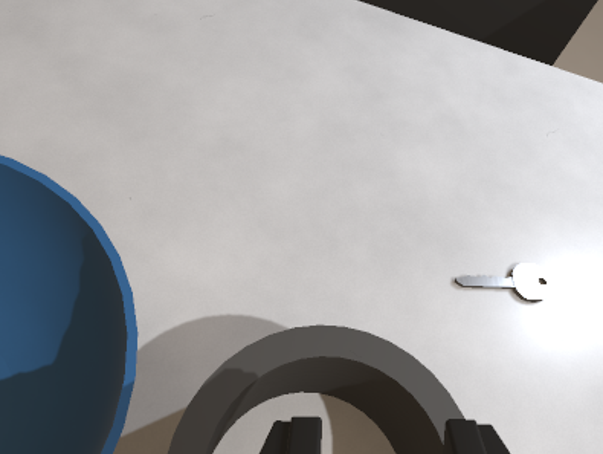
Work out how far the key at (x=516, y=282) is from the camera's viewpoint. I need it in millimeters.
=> 276mm
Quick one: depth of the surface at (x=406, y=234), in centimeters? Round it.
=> 28cm
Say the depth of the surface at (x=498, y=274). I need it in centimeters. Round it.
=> 28cm
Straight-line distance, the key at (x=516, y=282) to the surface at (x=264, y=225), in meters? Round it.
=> 0.12m
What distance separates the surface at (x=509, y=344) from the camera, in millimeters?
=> 264mm
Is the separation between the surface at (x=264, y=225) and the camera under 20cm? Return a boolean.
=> false
